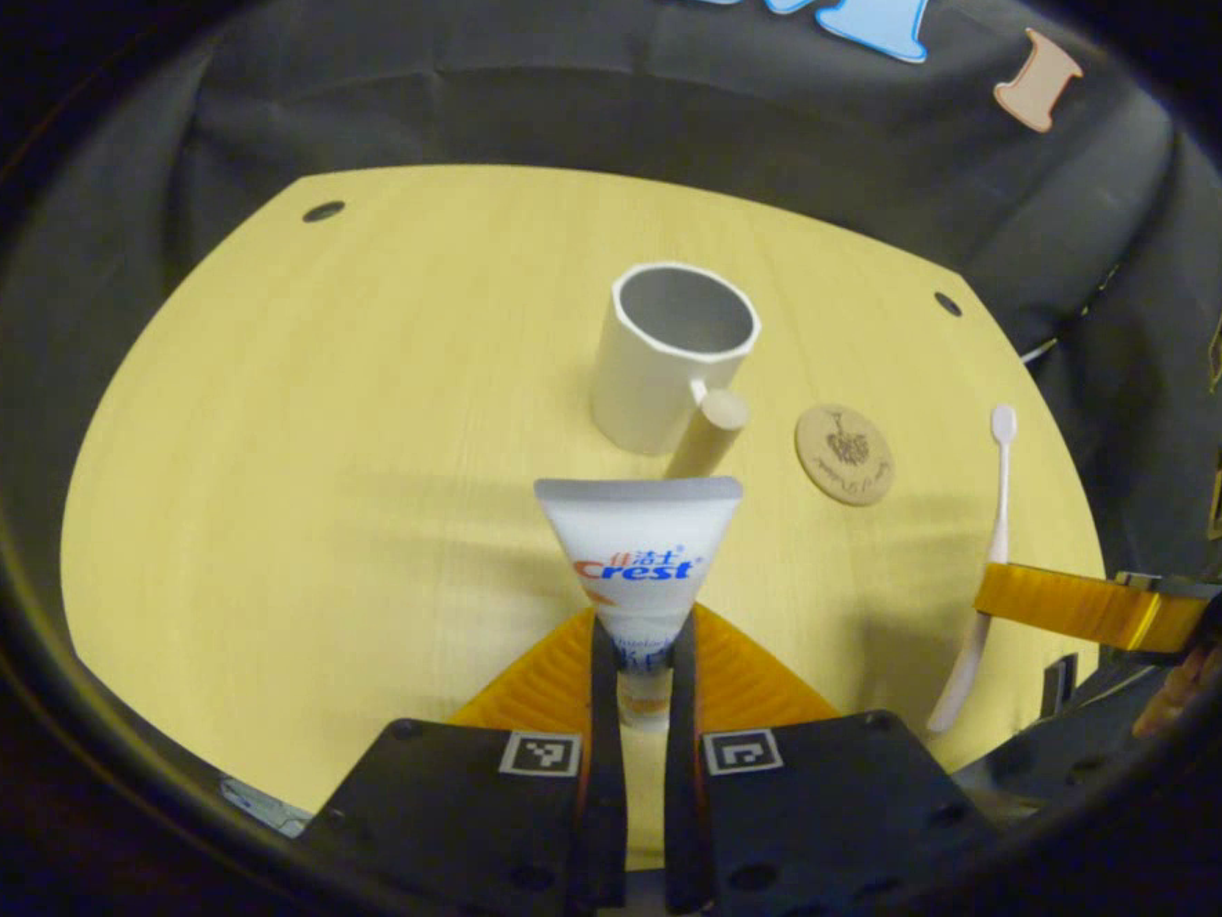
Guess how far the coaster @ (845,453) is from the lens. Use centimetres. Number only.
32.1

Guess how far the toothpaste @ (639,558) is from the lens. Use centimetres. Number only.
9.1

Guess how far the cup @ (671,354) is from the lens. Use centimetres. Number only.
20.8

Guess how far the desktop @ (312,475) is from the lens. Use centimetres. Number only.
22.0

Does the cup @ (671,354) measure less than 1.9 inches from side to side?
no

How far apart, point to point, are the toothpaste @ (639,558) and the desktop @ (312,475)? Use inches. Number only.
9.6

